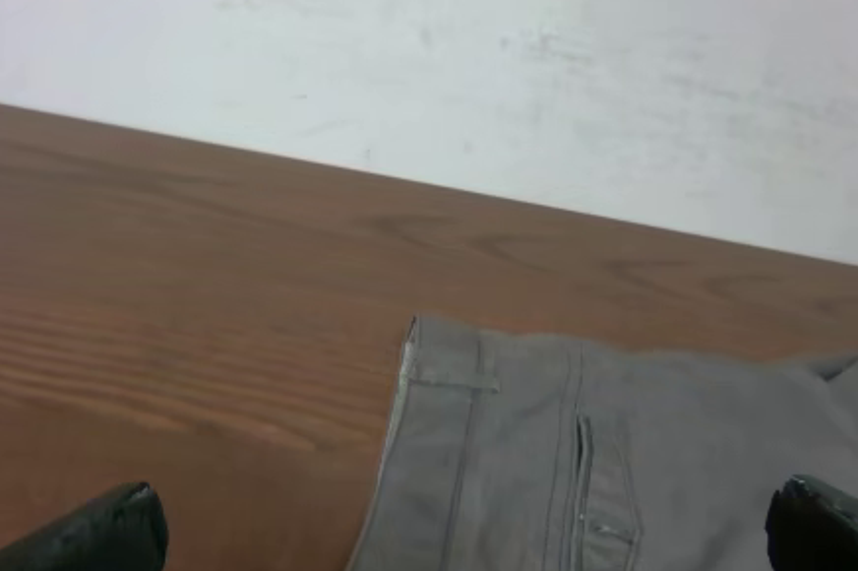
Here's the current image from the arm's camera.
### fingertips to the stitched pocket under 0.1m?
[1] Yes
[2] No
2

